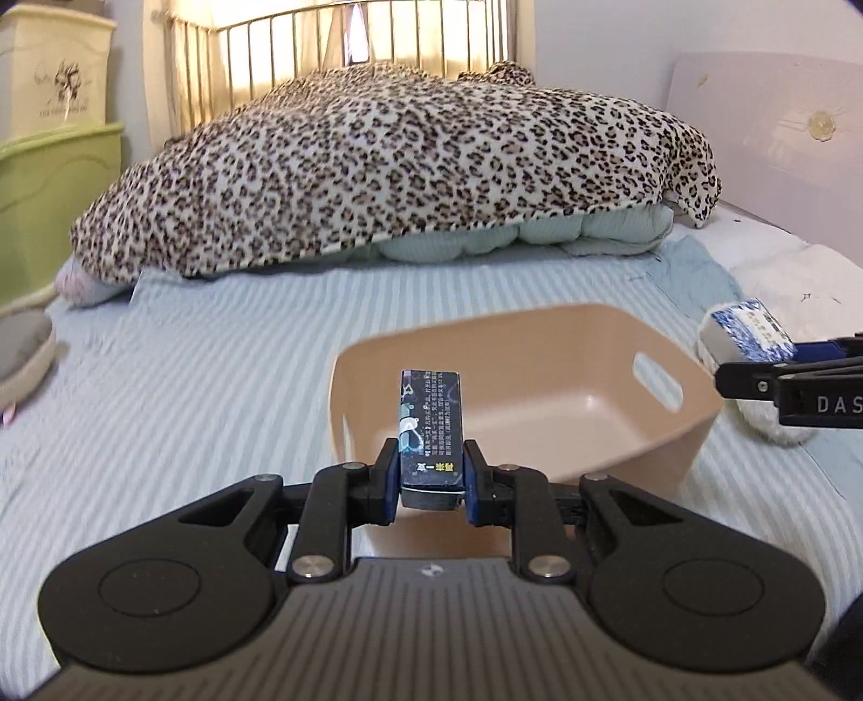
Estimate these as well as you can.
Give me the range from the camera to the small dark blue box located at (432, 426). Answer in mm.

~137 millimetres

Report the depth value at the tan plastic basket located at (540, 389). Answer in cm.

~42.6 centimetres

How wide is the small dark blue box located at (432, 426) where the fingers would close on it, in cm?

~2.2 centimetres

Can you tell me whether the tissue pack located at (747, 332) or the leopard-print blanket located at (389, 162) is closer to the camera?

the tissue pack

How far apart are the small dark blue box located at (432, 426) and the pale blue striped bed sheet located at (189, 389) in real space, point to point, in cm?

~45.2 centimetres

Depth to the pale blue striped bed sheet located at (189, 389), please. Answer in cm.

~45.6 centimetres

